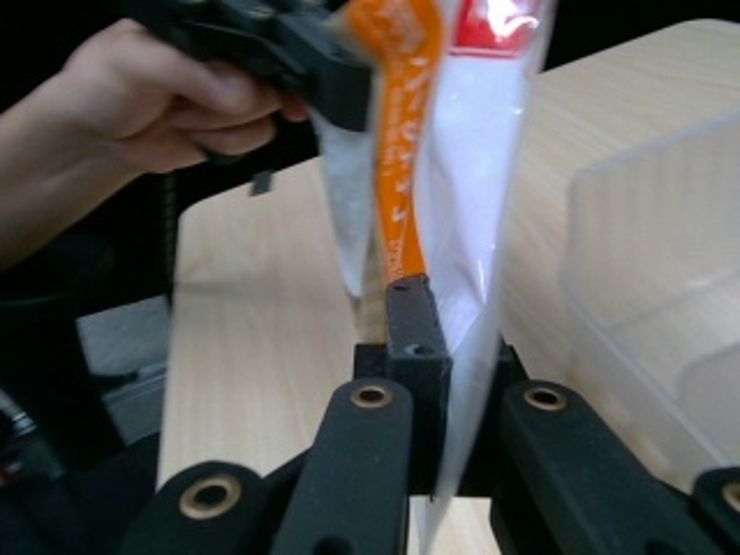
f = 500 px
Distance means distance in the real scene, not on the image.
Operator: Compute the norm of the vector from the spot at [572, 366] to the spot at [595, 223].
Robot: about 73 mm
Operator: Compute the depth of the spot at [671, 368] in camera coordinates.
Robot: about 234 mm
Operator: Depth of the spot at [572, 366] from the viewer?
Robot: about 252 mm
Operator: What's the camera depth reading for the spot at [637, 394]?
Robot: about 194 mm
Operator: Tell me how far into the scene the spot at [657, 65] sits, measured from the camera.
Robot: about 479 mm
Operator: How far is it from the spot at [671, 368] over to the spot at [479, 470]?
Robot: about 202 mm
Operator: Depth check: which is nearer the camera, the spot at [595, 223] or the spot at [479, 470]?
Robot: the spot at [479, 470]
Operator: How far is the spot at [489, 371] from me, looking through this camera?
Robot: about 77 mm
